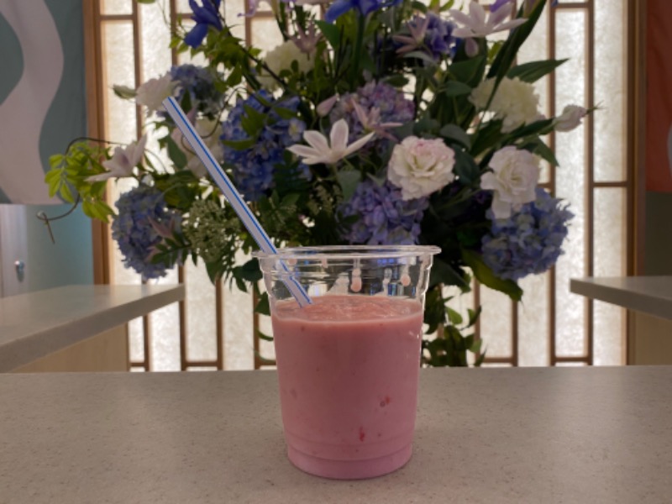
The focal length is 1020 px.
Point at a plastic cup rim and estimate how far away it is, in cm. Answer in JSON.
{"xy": [348, 252], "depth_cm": 54.9}
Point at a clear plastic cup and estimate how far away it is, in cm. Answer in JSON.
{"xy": [349, 354], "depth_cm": 51.2}
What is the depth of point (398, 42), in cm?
78.7
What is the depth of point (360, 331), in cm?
51.4
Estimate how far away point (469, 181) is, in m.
0.74
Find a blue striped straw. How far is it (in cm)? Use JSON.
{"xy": [230, 192], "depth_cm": 52.9}
